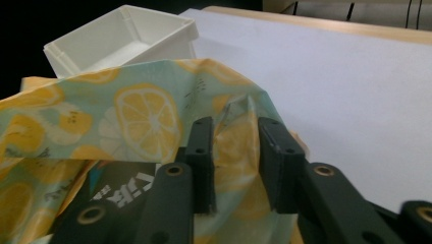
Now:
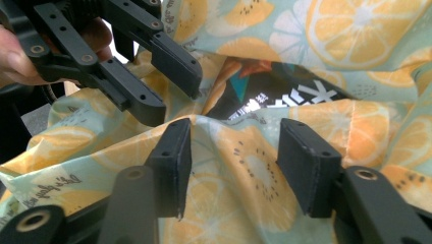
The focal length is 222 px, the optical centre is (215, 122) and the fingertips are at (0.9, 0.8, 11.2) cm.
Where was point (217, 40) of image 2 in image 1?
[66, 148]
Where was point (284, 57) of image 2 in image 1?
[116, 157]
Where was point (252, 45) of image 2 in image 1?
[91, 150]
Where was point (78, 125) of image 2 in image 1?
out of view
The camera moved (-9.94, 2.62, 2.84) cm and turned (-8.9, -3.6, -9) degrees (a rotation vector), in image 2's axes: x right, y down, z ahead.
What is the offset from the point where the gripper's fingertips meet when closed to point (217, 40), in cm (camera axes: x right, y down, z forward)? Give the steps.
In image 1: (66, 148)
Lens distortion: small
With the camera's turn undone = (66, 148) rotated by (8.9, 3.6, 9) degrees = (86, 92)
Disparity in x = 86 - 217 = -131 px
Pixels from centre = 86 - 215 = -129 px
Depth = (focal length * move right - pixels from centre * move ahead) / disparity = (222 * (-9.94) - (-129) * 2.84) / (-131) = (-2206.68 - (-366.36)) / (-131) = -1840.32 / (-131) = 14.0 cm
Right of the camera = (x - centre x) * depth / focal length = (217 - 215) * 14.0 / 222 = 0.1 cm
Down from the camera = (y - centre y) * depth / focal length = (40 - 122) * 14.0 / 222 = -5.2 cm
Offset = (right, down, depth) - fingertips = (0.1, -5.2, 14.0) - (0.9, 0.8, 11.2) = (-0.8, -6.0, 2.8) cm
Between the fingers? no
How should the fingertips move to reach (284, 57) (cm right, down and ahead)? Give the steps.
In image 1: (116, 157)
Lens distortion: small
With the camera's turn undone = (116, 157) rotated by (8.9, 3.6, 9) degrees = (131, 108)
Disparity in x = 131 - 284 = -153 px
Pixels from centre = 131 - 215 = -84 px
Depth = (focal length * move right - pixels from centre * move ahead) / disparity = (222 * (-9.94) - (-84) * 2.84) / (-153) = (-2206.68 - (-238.56)) / (-153) = -1968.12 / (-153) = 12.9 cm
Right of the camera = (x - centre x) * depth / focal length = (284 - 215) * 12.9 / 222 = 4.0 cm
Down from the camera = (y - centre y) * depth / focal length = (57 - 122) * 12.9 / 222 = -3.8 cm
Offset = (right, down, depth) - fingertips = (4.0, -3.8, 12.9) - (0.9, 0.8, 11.2) = (3.1, -4.6, 1.7) cm
Between the fingers? no
